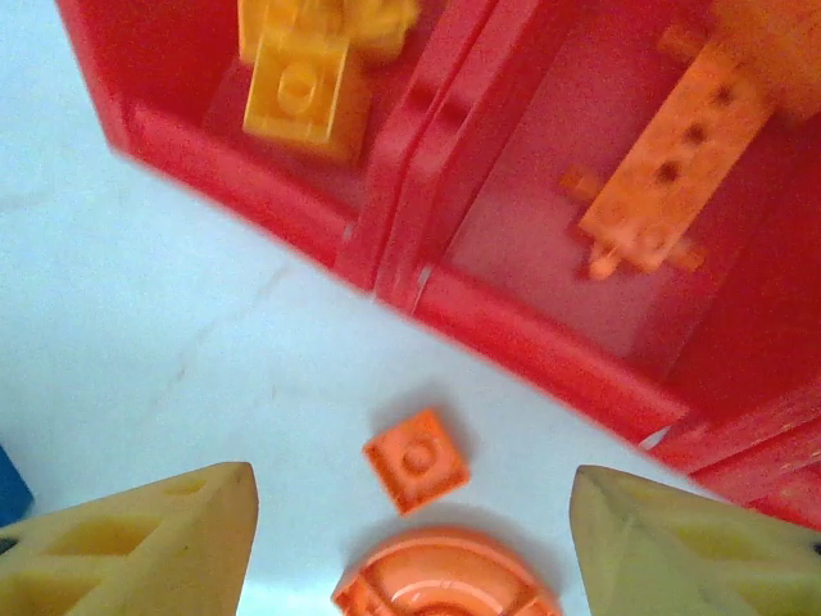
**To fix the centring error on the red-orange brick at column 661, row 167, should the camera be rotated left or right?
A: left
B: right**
B

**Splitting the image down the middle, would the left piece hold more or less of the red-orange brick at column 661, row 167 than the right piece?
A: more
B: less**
B

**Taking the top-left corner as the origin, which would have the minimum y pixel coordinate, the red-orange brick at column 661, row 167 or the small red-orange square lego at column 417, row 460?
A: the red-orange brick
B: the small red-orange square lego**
A

